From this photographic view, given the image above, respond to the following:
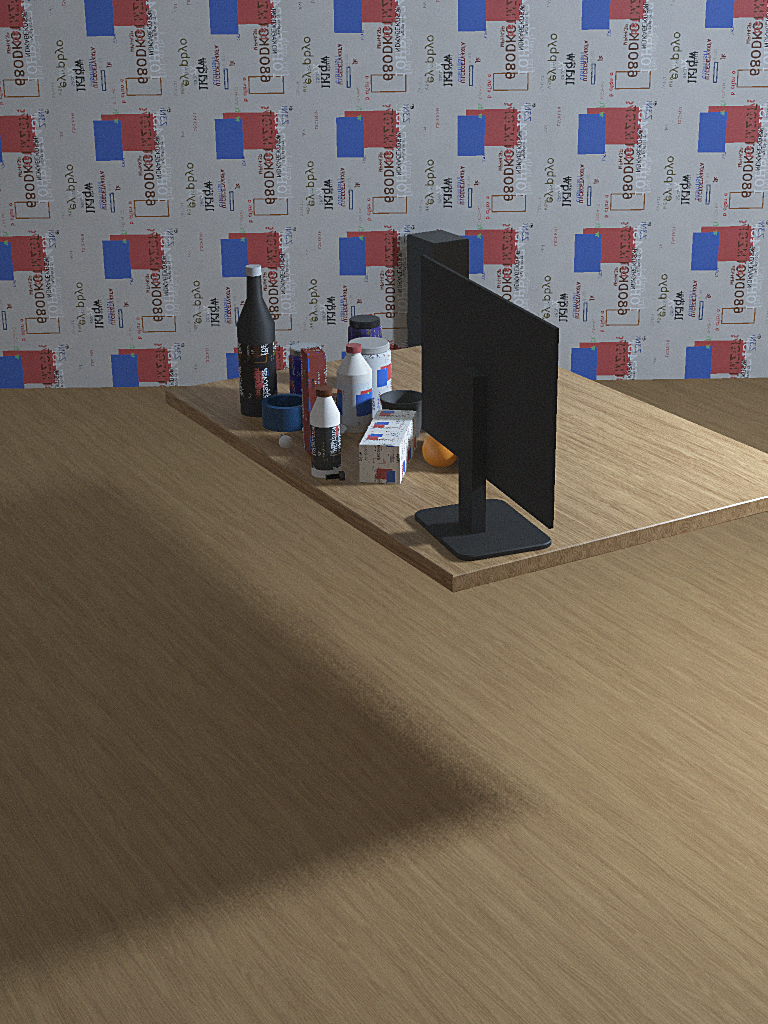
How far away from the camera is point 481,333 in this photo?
104.78 inches

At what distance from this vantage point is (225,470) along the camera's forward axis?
493.8cm

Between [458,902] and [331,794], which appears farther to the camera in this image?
[331,794]

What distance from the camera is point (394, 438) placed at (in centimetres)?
301.1

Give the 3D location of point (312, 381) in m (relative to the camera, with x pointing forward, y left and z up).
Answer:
(3.087, 0.132, 0.242)

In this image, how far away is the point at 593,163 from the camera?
5450mm

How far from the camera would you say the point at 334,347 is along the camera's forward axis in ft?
18.61

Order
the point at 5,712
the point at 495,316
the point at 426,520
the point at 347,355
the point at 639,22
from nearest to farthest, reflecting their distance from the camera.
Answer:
the point at 495,316 → the point at 426,520 → the point at 347,355 → the point at 5,712 → the point at 639,22

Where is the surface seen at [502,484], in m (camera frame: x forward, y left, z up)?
(2.670, -0.190, 0.044)

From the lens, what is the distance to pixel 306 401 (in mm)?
3116

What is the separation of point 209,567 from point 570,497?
1562mm

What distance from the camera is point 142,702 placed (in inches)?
141.91

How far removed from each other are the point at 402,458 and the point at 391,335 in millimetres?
2693

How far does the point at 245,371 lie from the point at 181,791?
0.84m

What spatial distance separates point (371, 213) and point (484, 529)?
9.626ft

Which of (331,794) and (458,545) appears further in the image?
(331,794)

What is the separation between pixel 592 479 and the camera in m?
3.01
